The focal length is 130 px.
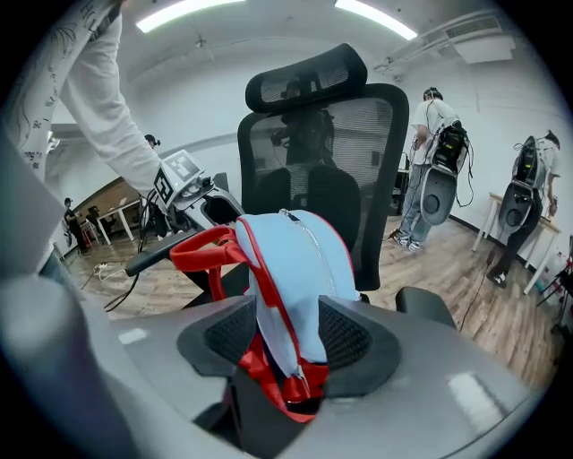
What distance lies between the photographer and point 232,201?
0.31 metres

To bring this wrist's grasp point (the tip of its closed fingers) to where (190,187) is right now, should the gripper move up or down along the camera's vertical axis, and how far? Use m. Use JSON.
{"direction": "up", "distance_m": 0.136}

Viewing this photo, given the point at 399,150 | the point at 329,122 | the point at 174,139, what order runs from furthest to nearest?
the point at 174,139 > the point at 329,122 > the point at 399,150

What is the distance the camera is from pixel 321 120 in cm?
28.4

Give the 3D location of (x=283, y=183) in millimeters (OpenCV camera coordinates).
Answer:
(-7, -132, 375)

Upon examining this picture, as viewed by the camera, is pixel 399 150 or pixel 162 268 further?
pixel 162 268

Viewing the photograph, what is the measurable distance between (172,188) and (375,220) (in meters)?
0.42

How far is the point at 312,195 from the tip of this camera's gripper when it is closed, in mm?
283

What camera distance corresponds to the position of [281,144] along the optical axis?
0.36 metres

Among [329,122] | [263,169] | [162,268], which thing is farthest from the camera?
[162,268]

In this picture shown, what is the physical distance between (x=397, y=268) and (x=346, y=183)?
1.17 metres

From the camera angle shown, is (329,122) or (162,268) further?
(162,268)

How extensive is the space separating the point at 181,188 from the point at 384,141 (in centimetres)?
41.5

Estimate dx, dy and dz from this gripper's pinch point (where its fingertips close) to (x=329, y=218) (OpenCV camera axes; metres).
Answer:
(0.117, -0.082, 0.224)

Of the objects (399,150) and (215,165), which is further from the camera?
(215,165)

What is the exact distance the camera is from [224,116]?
1.86 metres

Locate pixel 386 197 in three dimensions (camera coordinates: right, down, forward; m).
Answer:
(0.221, -0.071, 0.255)

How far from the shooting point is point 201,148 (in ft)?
6.70

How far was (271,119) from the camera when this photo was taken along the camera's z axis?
13.89 inches

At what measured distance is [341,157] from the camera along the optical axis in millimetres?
280

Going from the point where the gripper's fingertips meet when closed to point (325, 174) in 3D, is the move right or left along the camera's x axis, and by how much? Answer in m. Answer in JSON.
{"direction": "right", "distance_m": 0.103}

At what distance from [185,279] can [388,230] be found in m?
2.34

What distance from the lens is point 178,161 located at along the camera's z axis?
208 millimetres

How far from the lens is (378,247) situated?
0.973 feet

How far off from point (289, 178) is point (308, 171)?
2.27 inches

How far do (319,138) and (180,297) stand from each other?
1293mm

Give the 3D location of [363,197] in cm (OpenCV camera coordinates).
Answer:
(17.4, -7.1, 27.4)
